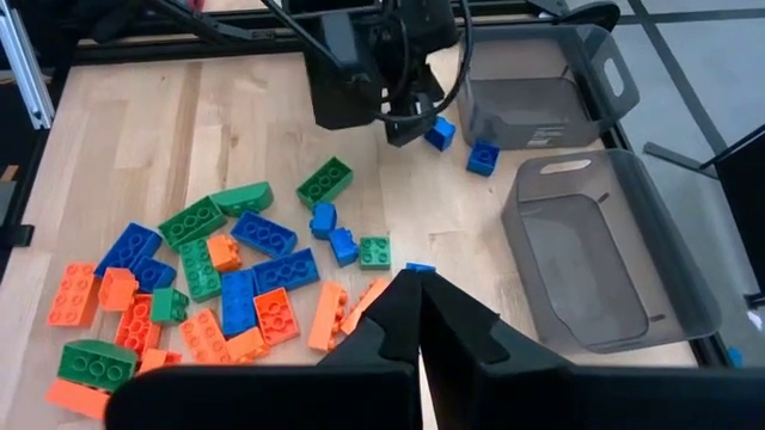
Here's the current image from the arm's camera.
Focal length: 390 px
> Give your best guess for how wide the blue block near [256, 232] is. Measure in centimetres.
3.3
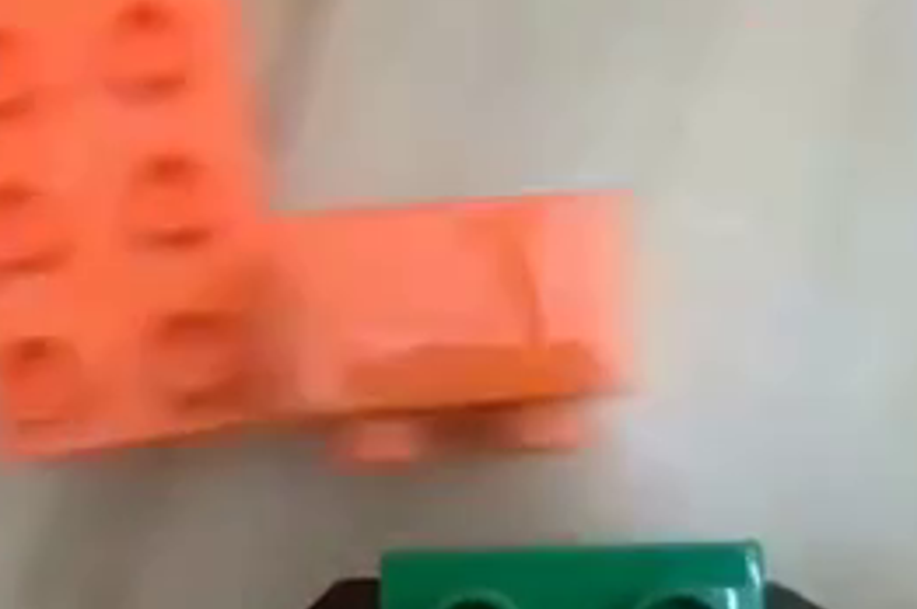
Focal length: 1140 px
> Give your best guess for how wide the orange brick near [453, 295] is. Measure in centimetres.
3.0
